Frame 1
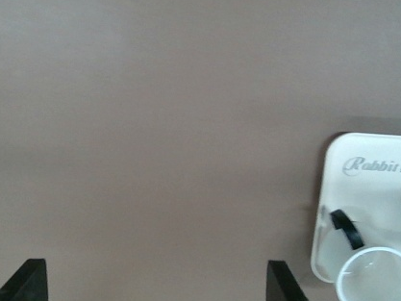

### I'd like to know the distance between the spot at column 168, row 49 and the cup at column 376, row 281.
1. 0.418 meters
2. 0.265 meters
1

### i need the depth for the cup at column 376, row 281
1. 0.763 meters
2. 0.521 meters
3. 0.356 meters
2

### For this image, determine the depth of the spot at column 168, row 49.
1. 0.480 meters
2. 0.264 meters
1

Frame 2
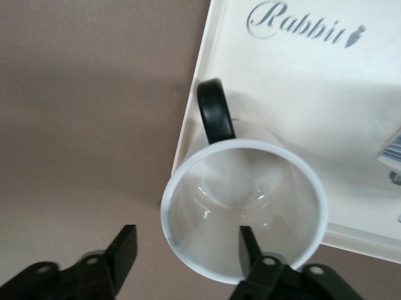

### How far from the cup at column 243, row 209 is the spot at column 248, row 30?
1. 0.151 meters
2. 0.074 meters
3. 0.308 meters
1

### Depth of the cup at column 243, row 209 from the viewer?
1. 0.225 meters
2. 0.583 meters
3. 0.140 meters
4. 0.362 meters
1

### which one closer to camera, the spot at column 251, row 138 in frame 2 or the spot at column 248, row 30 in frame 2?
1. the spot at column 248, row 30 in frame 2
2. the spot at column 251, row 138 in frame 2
2

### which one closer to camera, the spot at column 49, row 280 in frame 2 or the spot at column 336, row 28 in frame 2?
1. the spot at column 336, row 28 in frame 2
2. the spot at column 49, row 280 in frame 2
2

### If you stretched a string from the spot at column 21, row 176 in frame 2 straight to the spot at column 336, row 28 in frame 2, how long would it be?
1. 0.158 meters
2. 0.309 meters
2

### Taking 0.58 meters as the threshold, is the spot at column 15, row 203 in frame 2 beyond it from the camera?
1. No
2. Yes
1

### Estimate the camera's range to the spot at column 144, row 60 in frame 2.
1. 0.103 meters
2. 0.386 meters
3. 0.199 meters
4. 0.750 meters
3

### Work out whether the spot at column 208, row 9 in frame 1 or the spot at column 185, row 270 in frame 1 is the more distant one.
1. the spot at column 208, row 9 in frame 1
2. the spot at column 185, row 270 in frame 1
2

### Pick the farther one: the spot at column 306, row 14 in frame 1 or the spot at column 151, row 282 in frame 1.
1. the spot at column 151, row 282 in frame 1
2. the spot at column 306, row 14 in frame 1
1

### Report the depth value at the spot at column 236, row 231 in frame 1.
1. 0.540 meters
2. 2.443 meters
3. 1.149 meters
1

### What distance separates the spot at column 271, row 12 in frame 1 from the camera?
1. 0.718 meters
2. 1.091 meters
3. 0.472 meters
3

